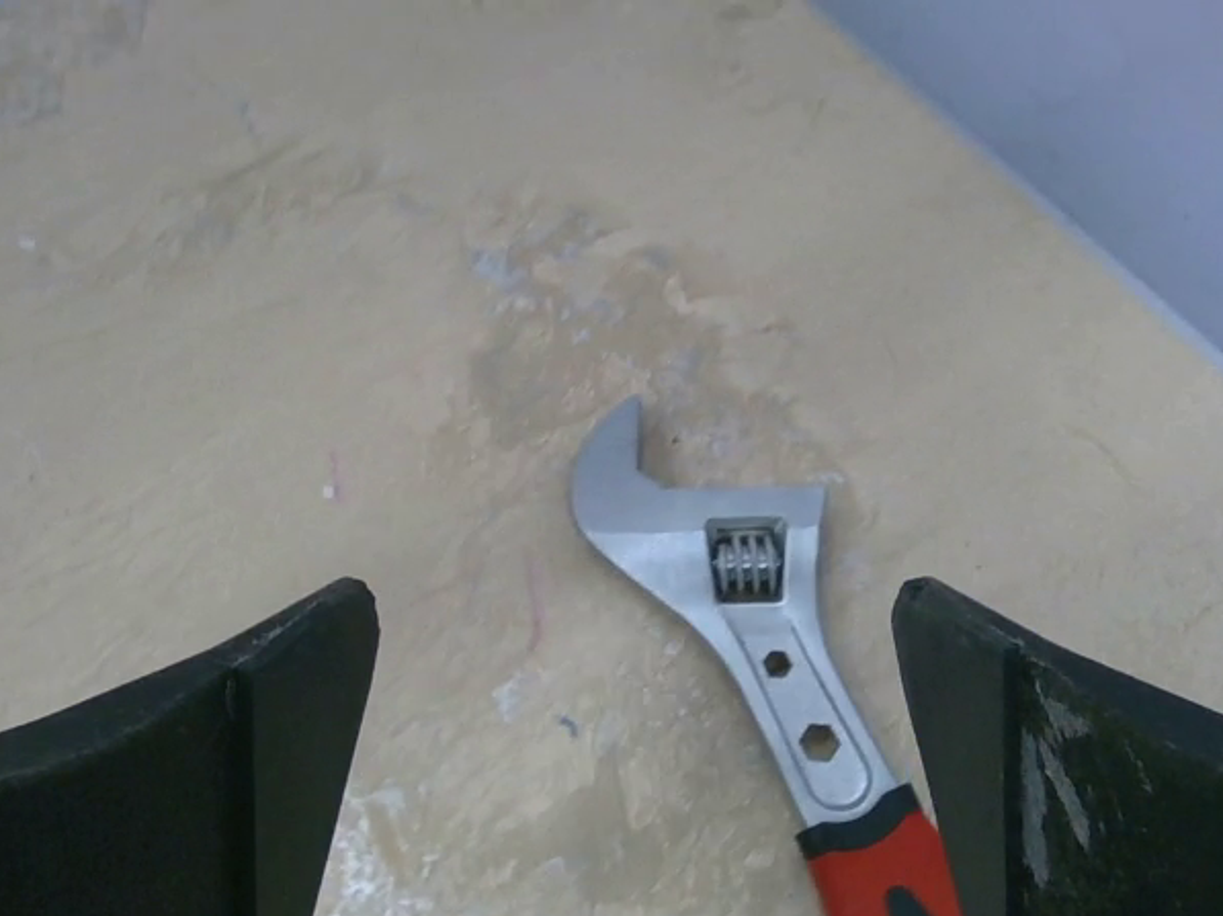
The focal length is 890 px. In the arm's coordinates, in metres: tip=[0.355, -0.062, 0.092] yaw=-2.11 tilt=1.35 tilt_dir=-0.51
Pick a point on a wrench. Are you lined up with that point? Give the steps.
Wrench: pixel (713, 548)
Going straight down, the gripper lands at: (675, 712)
Gap right in the image ~ 0.011 m
Gap up in the image ~ 0.039 m
Image right, in the arm's axes = (cos(yaw), sin(yaw)) = (cos(-2.11), sin(-2.11)) = (-0.513, -0.858)
Image up, in the arm's axes = (-sin(yaw), cos(yaw)) = (0.858, -0.513)
Move = gap right * image right + gap up * image up = 0.011 * (-0.513, -0.858) + 0.039 * (0.858, -0.513) = (0.028, -0.029) m
Target = tip + move = (0.355, -0.062) + (0.028, -0.029) = (0.383, -0.091) m
Length of the move = sqrt(0.028**2 + (-0.029)**2) = 0.040 m
Lined up (within 0.02 m)? 0.040 >= 0.02, so no
